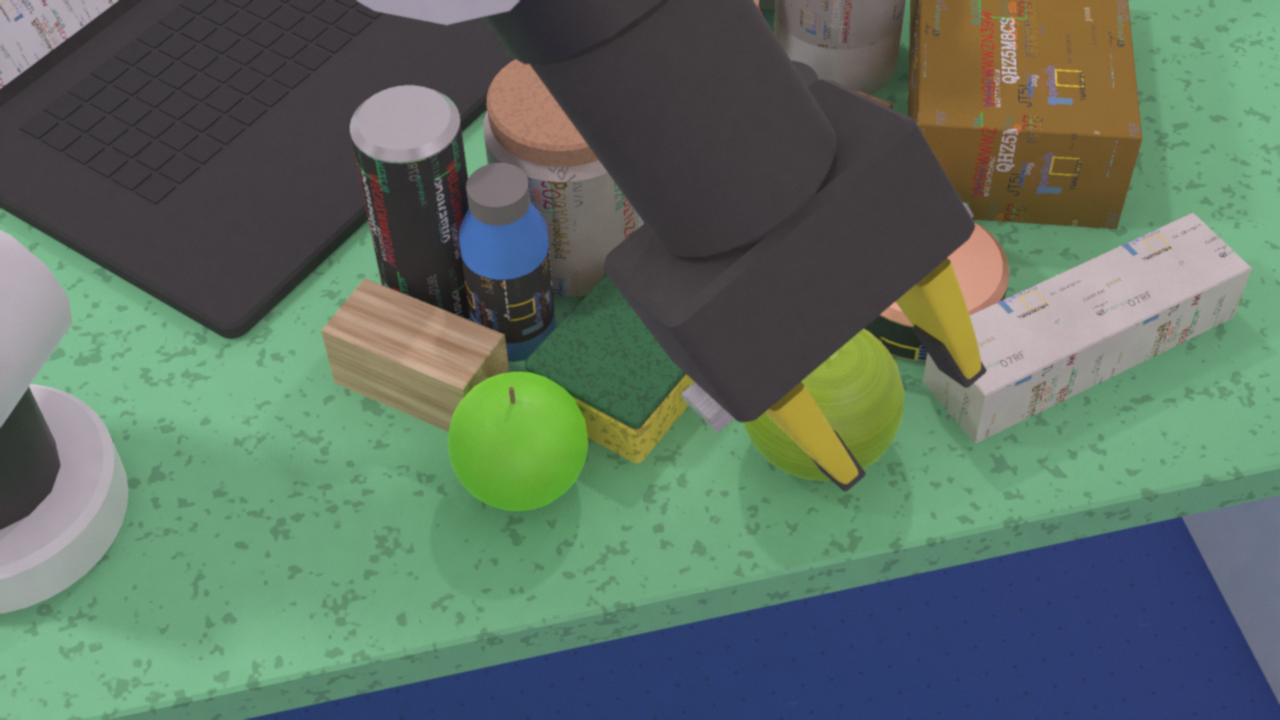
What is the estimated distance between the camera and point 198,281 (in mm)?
927

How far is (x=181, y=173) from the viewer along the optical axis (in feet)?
3.21

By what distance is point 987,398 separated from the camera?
835 millimetres

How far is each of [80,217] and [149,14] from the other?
0.17m

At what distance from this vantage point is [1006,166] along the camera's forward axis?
92.6 cm

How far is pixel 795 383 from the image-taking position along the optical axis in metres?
0.51

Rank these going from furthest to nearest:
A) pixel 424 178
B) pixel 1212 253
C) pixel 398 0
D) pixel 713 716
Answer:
pixel 713 716, pixel 1212 253, pixel 424 178, pixel 398 0

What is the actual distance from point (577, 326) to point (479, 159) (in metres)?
0.17

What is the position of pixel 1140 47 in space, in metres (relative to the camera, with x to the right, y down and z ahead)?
(0.305, -0.190, 1.049)

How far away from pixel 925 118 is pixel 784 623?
1003 millimetres

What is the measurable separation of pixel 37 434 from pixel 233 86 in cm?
30.5

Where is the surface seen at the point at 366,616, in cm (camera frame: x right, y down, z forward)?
(-12.8, 12.0, 80.8)

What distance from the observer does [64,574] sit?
810mm

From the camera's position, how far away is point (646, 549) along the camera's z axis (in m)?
0.83

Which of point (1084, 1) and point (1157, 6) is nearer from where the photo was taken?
point (1084, 1)

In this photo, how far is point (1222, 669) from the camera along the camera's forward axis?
178.3cm

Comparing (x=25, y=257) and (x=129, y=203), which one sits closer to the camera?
(x=25, y=257)
